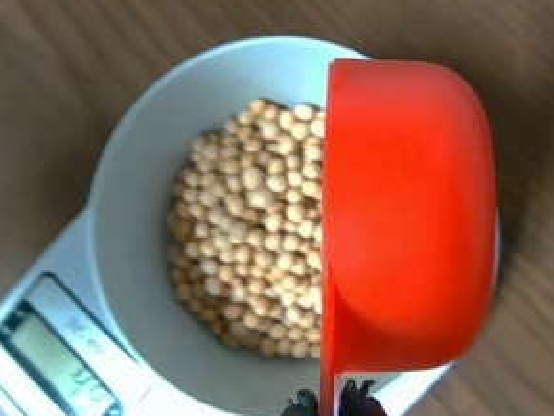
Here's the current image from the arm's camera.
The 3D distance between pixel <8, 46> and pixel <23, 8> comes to 0.8 in.
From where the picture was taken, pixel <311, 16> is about 11.1 in away.
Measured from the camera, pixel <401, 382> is 9.1 in away.
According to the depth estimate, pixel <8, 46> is 12.0 in from the camera.
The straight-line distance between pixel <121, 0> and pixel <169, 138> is 4.3 in.
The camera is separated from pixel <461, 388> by 10.2 in.
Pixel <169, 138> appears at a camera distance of 8.7 in.
